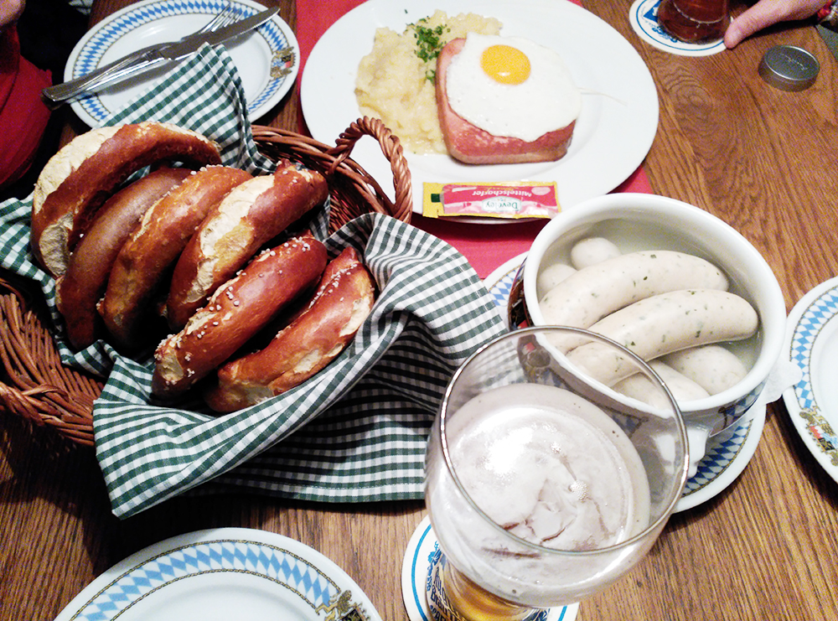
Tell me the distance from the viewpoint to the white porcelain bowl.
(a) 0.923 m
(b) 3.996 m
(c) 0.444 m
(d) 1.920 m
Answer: (c)
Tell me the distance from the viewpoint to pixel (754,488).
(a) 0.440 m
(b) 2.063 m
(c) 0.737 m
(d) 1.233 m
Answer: (a)
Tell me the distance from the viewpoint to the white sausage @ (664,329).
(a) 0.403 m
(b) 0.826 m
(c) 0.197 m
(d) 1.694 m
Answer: (a)
